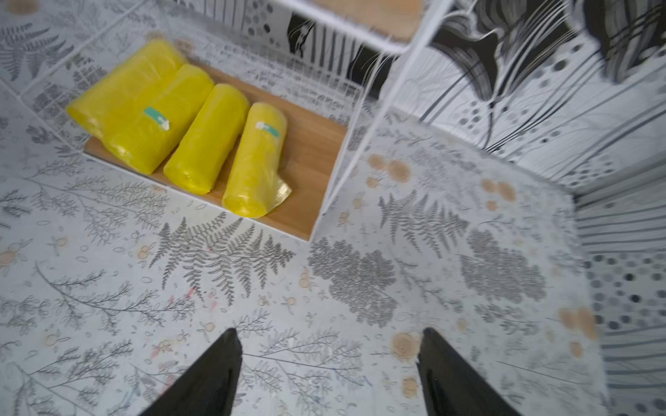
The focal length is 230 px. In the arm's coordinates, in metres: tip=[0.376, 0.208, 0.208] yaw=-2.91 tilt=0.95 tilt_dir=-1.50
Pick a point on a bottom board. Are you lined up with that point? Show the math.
Bottom board: pixel (315, 136)
Spot straight below the gripper: (293, 337)
Offset right in the picture ≈ 0.012 m
Offset up in the picture ≈ 0.253 m
Picture right, in the arm's axes = (cos(yaw), sin(yaw)) = (cos(-2.91), sin(-2.91)) = (-0.973, -0.230)
Picture up, in the arm's axes = (-sin(yaw), cos(yaw)) = (0.230, -0.973)
Move = offset right × picture right + offset up × picture up = 0.012 × (-0.973, -0.230) + 0.253 × (0.230, -0.973) = (0.047, -0.249) m
New position = tip + move = (0.376, 0.208) + (0.047, -0.249) = (0.423, -0.041) m
Distance to move = √(0.047² + (-0.249)²) = 0.253 m
Lined up (within 0.02 m)? 0.253 ≥ 0.02, so no
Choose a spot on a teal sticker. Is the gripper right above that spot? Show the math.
Teal sticker: pixel (151, 111)
Spot straight below the gripper: (293, 337)
Offset right in the picture ≈ -0.178 m
Offset up in the picture ≈ 0.206 m
Picture right, in the arm's axes = (cos(yaw), sin(yaw)) = (cos(-2.91), sin(-2.91)) = (-0.973, -0.230)
Picture up, in the arm's axes = (-sin(yaw), cos(yaw)) = (0.230, -0.973)
Move = offset right × picture right + offset up × picture up = -0.178 × (-0.973, -0.230) + 0.206 × (0.230, -0.973) = (0.221, -0.159) m
New position = tip + move = (0.376, 0.208) + (0.221, -0.159) = (0.597, 0.049) m
Distance to move = √(0.221² + (-0.159)²) = 0.272 m
Lined up (within 0.02 m)? 0.272 ≥ 0.02, so no
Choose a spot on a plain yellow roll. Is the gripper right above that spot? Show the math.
Plain yellow roll: pixel (107, 107)
Spot straight below the gripper: (293, 337)
Offset right in the picture ≈ -0.222 m
Offset up in the picture ≈ 0.205 m
Picture right, in the arm's axes = (cos(yaw), sin(yaw)) = (cos(-2.91), sin(-2.91)) = (-0.973, -0.230)
Picture up, in the arm's axes = (-sin(yaw), cos(yaw)) = (0.230, -0.973)
Move = offset right × picture right + offset up × picture up = -0.222 × (-0.973, -0.230) + 0.205 × (0.230, -0.973) = (0.263, -0.148) m
New position = tip + move = (0.376, 0.208) + (0.263, -0.148) = (0.639, 0.060) m
Distance to move = √(0.263² + (-0.148)²) = 0.302 m
Lined up (within 0.02 m)? 0.302 ≥ 0.02, so no
